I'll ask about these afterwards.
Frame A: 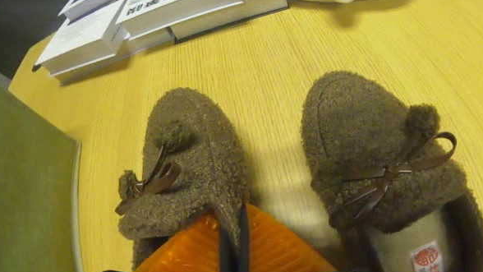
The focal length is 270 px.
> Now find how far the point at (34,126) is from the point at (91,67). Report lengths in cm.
Approximately 16.6 centimeters
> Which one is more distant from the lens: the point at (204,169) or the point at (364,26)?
The point at (364,26)
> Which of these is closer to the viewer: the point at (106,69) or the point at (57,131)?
The point at (57,131)
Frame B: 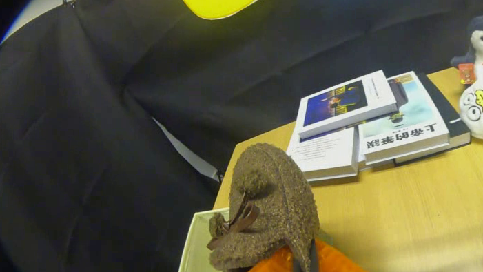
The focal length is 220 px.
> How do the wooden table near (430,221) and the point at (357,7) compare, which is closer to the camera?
The wooden table near (430,221)
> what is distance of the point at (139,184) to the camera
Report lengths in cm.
Approximately 77.5 centimeters
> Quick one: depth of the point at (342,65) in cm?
Approximately 56.9 centimeters
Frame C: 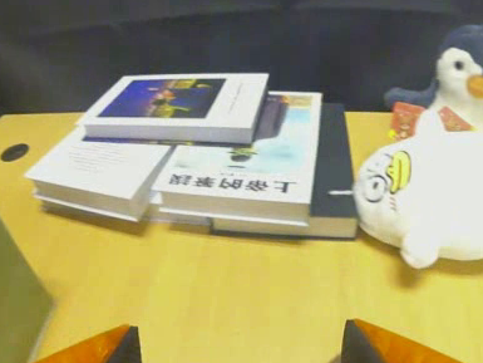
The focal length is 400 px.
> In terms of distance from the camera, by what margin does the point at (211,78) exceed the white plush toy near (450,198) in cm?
Approximately 24.5 centimeters
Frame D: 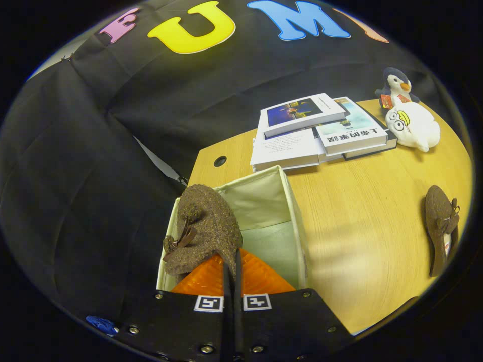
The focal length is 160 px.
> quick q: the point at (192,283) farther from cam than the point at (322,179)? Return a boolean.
False
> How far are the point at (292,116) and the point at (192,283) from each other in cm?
Approximately 45.7 centimeters
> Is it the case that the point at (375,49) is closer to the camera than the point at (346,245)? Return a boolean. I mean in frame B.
False
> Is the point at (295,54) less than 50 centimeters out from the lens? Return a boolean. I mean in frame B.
False
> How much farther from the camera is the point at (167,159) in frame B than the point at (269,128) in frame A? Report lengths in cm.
67.5 centimeters
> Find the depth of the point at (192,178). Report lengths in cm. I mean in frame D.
Approximately 60.6 centimeters
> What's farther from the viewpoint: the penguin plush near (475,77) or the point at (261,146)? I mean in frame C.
The point at (261,146)
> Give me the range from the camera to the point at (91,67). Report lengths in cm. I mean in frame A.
Approximately 34.6 centimeters
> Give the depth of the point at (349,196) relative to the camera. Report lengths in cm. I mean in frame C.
Approximately 41.3 centimeters
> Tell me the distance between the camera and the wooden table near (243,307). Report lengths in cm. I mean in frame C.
Approximately 35.2 centimeters
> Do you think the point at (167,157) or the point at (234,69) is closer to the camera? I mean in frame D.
The point at (234,69)
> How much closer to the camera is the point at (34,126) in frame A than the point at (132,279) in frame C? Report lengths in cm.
16.7 centimeters
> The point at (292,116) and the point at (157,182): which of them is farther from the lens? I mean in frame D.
The point at (157,182)
